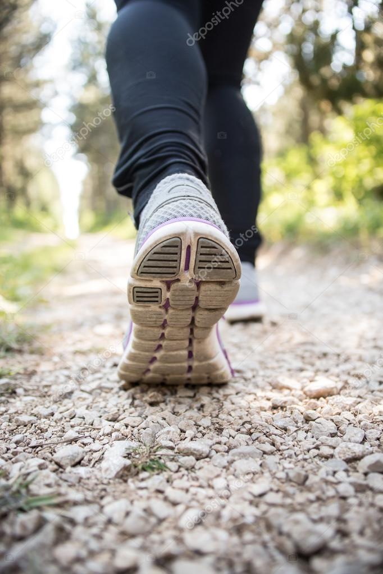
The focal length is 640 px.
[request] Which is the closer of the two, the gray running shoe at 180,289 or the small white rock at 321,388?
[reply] Between the gray running shoe at 180,289 and the small white rock at 321,388, the lens is nearest to the gray running shoe.
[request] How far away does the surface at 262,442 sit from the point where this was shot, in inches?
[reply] The surface at 262,442 has a depth from the camera of 20.1 inches.
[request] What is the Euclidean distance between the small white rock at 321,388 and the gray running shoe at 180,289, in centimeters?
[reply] Going straight from the small white rock at 321,388 to the gray running shoe at 180,289 covers 18.8 centimeters.
